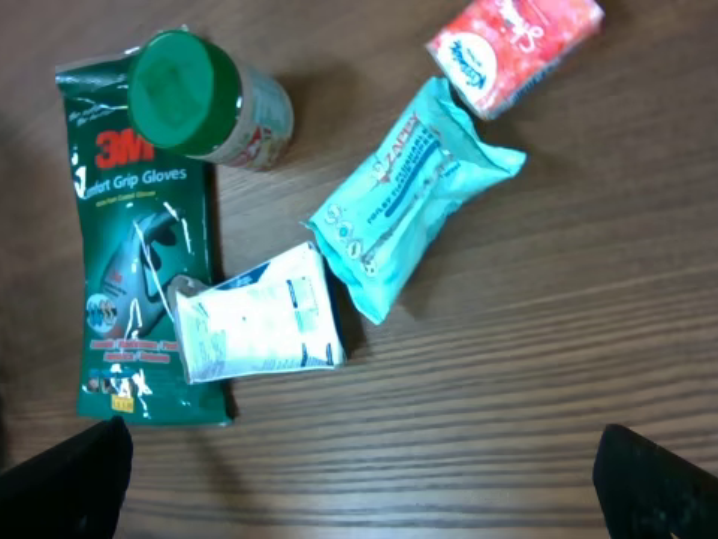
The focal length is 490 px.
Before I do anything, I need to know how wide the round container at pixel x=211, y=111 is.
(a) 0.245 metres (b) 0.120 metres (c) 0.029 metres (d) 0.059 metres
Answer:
d
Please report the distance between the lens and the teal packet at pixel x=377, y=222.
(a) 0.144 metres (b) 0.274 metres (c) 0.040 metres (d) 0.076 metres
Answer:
b
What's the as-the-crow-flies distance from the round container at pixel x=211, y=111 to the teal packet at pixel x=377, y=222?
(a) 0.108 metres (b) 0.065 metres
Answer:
a
